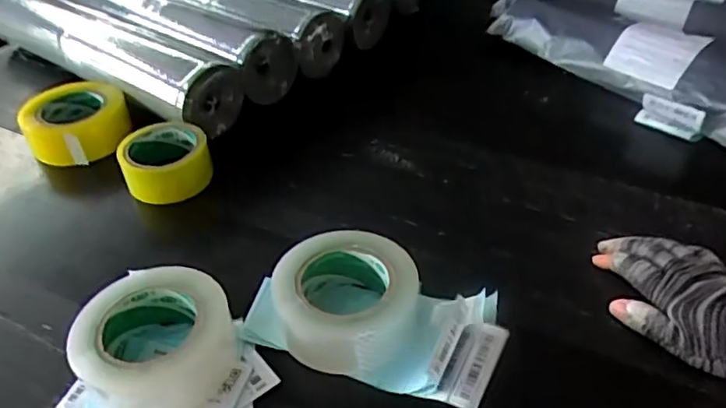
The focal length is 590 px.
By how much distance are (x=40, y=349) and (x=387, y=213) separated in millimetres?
356

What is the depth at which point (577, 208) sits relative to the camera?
2.122ft

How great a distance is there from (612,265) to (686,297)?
0.255ft

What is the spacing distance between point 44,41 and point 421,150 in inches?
24.42

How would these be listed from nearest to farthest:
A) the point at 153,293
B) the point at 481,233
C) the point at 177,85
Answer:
the point at 153,293 < the point at 481,233 < the point at 177,85

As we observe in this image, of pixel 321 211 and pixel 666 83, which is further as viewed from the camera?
pixel 666 83

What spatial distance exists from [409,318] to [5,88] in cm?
78.4

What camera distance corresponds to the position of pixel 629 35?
81.4 centimetres

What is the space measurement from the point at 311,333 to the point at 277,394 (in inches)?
2.22

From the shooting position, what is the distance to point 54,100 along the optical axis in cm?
78.1

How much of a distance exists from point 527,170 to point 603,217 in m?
0.106

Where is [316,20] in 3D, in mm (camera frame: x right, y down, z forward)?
(-67, -267, 865)

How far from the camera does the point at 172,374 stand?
0.462 metres

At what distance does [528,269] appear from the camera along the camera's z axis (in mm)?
588

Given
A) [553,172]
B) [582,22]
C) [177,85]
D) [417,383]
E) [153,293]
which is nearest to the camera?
[417,383]

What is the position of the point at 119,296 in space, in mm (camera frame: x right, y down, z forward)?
(-206, 78, 503)

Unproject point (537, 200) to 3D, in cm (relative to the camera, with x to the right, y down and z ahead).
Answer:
(19.3, -0.4, 65.6)

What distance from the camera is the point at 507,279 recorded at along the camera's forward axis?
0.577m

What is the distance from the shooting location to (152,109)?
78.6 cm

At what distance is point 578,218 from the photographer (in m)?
0.635

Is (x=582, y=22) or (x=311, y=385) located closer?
(x=311, y=385)

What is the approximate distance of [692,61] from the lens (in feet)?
2.473

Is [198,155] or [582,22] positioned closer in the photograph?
[198,155]
